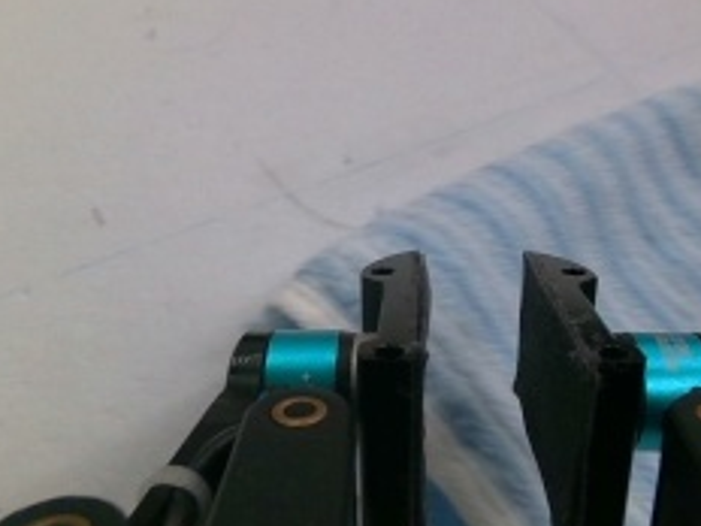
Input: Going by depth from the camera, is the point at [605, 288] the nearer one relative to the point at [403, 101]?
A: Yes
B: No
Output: A
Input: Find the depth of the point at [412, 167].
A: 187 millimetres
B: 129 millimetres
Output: A
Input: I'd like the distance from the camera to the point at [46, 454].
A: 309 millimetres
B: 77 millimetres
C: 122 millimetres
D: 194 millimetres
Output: C
